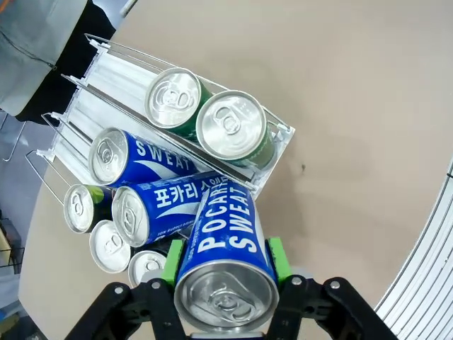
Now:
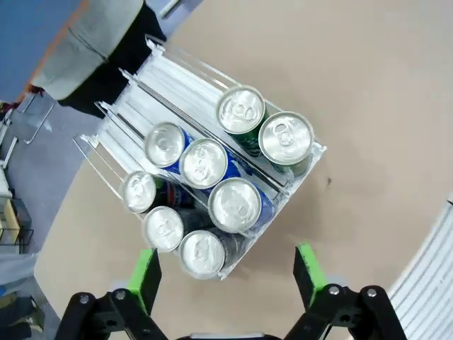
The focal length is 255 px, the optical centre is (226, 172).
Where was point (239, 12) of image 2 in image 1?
out of view
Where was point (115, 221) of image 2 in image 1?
[79, 237]
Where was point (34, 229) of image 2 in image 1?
[24, 246]
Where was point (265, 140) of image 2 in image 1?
[205, 131]
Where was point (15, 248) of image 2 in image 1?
[9, 269]
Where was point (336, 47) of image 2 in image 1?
[296, 14]
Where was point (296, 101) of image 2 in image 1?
[255, 80]
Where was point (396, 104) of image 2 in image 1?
[373, 70]
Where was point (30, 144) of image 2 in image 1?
[9, 162]
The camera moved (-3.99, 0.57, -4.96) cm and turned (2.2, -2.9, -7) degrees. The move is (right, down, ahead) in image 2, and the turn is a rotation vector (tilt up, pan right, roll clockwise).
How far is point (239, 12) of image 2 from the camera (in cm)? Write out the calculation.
In image 1: out of view, so can't triangulate
Depth: about 42.8 cm
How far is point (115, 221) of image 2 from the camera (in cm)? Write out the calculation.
In image 1: (79, 237)
Lens distortion: too large to triangulate
Depth: about 44.3 cm
